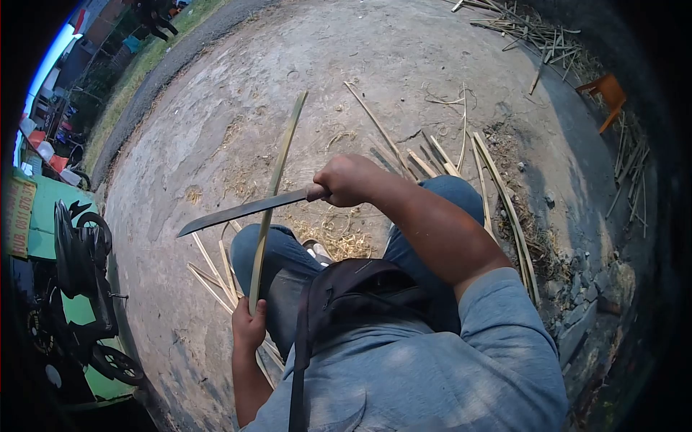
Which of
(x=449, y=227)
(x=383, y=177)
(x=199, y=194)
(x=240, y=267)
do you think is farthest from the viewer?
(x=199, y=194)

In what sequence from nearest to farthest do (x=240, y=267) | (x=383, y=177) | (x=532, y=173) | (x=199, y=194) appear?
(x=383, y=177), (x=240, y=267), (x=532, y=173), (x=199, y=194)

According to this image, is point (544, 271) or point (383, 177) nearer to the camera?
point (383, 177)

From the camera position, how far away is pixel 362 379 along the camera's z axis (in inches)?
8.82

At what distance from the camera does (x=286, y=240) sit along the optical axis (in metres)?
0.47

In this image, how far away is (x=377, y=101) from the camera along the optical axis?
2.870 ft

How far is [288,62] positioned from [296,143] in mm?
637

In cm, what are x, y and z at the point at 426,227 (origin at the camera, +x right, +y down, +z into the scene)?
(10.8, 1.0, 29.2)

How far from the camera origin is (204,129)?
1.01m

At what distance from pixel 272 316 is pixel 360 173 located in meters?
0.33

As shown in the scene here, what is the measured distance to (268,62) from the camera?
3.509 feet

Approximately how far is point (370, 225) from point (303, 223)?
0.814ft

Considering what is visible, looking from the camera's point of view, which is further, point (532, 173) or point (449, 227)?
point (532, 173)

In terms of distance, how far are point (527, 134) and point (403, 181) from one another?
92.6 cm

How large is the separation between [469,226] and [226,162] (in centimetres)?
103.7

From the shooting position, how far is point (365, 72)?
926 mm

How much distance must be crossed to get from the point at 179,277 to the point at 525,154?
1.73 m

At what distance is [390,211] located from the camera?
32.5cm

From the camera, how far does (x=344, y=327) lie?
30.4 centimetres

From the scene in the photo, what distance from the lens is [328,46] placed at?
1.02 metres

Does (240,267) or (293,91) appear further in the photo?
(293,91)

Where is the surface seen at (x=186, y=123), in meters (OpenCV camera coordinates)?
(-1.057, -0.634, 1.069)

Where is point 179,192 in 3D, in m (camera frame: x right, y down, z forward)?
(-0.911, -0.148, 0.941)
